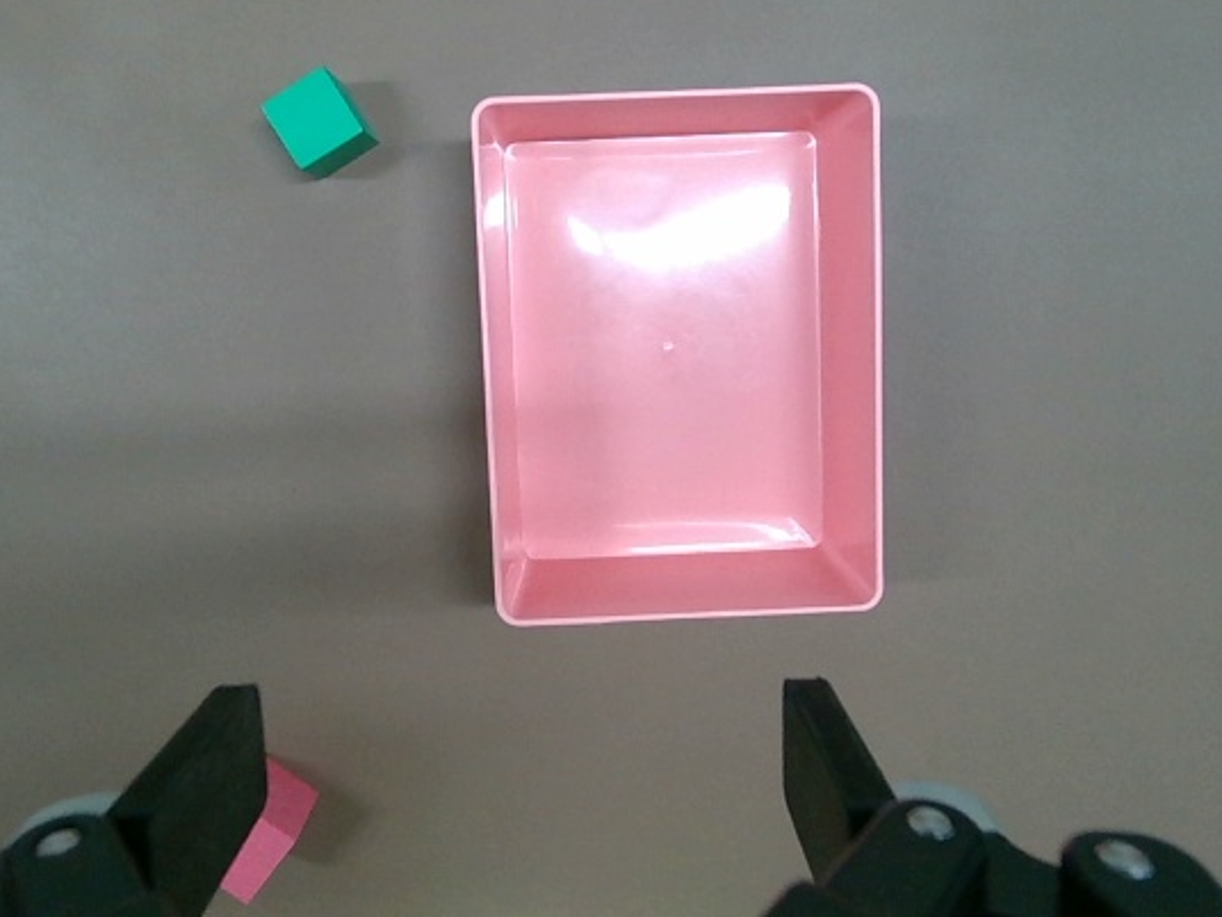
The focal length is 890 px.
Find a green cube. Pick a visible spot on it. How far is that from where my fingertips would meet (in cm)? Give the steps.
Where the fingertips would meet: pixel (523, 694), depth ≈ 16.4 cm
Green cube: pixel (315, 119), depth ≈ 56.4 cm
Forward = object depth - fingertip depth = 56.4 - 16.4 = 40.0 cm
Right of the fingertips ≈ -16.0 cm
Down from the fingertips ≈ -22.2 cm
Distance = √(forward² + right² + down²) = √(40.0² + (-16.0)² + (-22.2)²) = 48.5 cm
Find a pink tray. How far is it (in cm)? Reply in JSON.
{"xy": [680, 242], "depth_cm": 62.0}
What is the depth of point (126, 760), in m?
0.662
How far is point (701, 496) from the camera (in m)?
0.642
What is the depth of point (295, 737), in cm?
66.1
